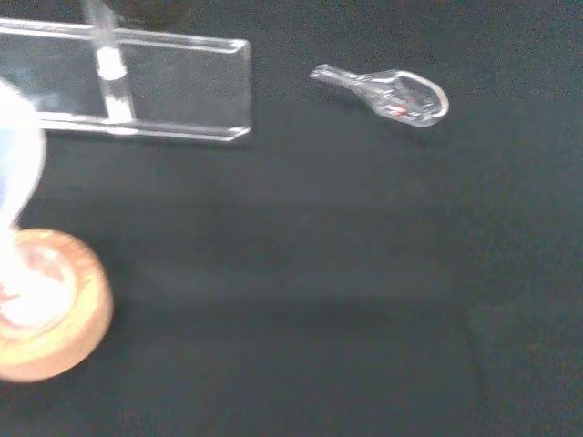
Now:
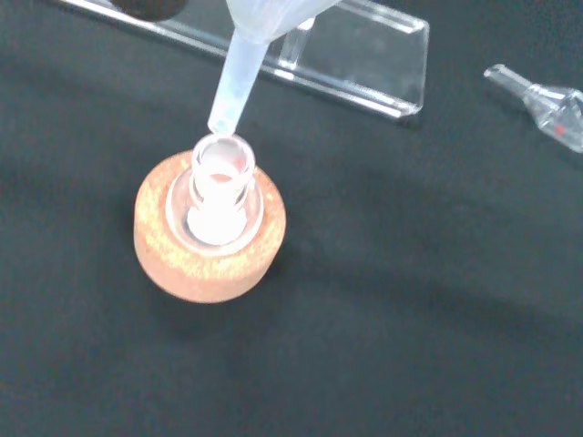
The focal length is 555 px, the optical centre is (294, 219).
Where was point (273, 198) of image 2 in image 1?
[87, 262]
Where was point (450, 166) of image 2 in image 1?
[288, 175]
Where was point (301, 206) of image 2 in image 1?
[137, 256]
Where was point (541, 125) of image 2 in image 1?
[379, 110]
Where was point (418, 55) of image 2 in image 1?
[245, 74]
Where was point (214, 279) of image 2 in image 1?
[34, 358]
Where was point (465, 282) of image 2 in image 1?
[313, 286]
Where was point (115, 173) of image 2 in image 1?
out of view
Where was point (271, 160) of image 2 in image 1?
[101, 219]
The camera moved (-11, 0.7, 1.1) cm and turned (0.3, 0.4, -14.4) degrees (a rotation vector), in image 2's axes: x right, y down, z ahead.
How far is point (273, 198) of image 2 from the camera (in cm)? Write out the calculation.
Match in image 1: (87, 262)
Lens distortion: small
Corrected for the turn = (87, 262) rotated by (-0.3, -0.4, 14.4) degrees = (78, 212)
Shift in x = 78 - 273 = -195 px
Pixels from centre = 78 - 294 = -216 px
Depth = (focal length × move right - pixels from centre × move ahead) / shift = (555 × (-11) - (-216) × 1.1) / (-195) = (-6105 - (-237.6)) / (-195) = -5867.4 / (-195) = 30.1 cm
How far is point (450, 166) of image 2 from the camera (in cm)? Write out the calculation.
Match in image 1: (288, 175)
Lens distortion: small
Corrected for the turn = (288, 175) rotated by (-0.3, -0.4, 14.4) degrees = (295, 177)
Shift in x = 295 - 450 = -155 px
Pixels from centre = 295 - 294 = 1 px
Depth = (focal length × move right - pixels from centre × move ahead) / shift = (555 × (-11) - 1 × 1.1) / (-155) = (-6105 - 1.1) / (-155) = -6106.1 / (-155) = 39.4 cm
